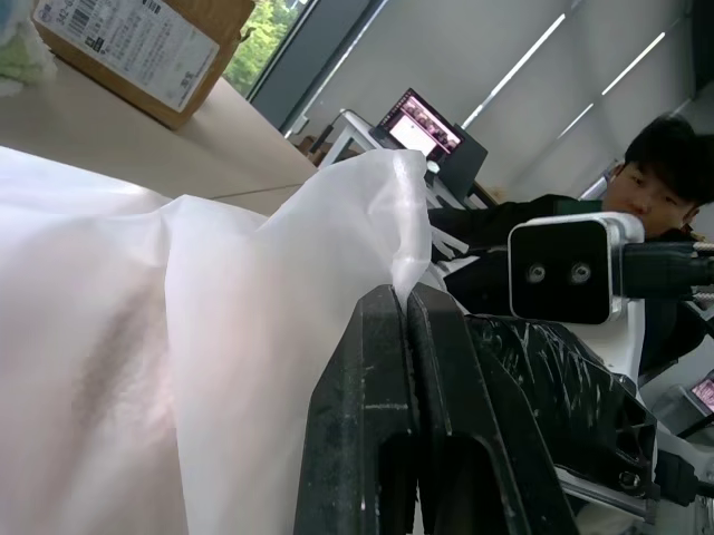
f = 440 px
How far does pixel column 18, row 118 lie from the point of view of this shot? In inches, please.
approx. 10.6 inches
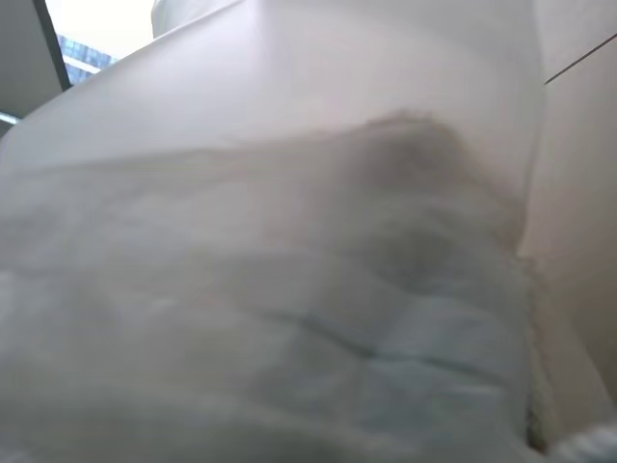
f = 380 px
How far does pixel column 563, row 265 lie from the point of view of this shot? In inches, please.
approx. 5.1 inches
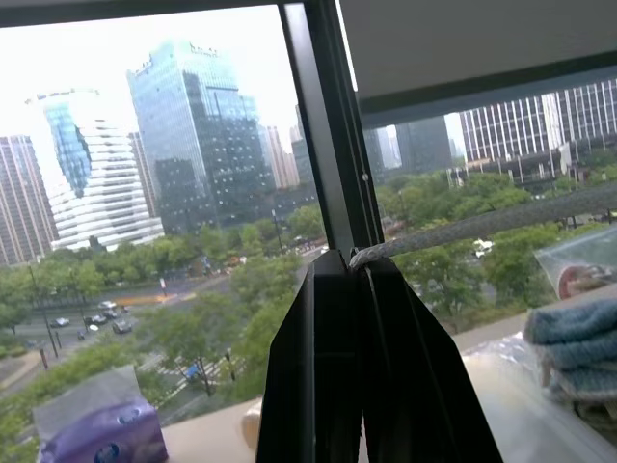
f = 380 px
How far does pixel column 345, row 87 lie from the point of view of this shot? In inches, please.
approx. 28.9 inches
